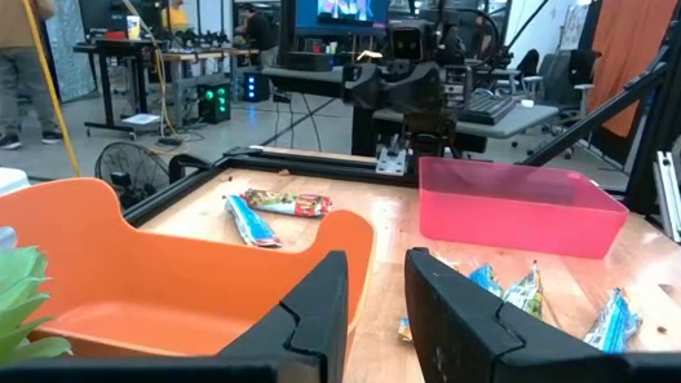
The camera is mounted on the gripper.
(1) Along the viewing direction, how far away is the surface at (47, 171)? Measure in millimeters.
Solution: 3170 millimeters
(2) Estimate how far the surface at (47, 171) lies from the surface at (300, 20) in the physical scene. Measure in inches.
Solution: 115.0 inches
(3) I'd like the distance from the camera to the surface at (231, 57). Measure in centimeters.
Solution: 510.1 centimeters
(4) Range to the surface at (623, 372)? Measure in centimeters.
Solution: 3.7 centimeters
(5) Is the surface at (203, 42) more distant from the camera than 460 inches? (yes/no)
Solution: no
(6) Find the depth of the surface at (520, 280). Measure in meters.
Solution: 0.486 meters
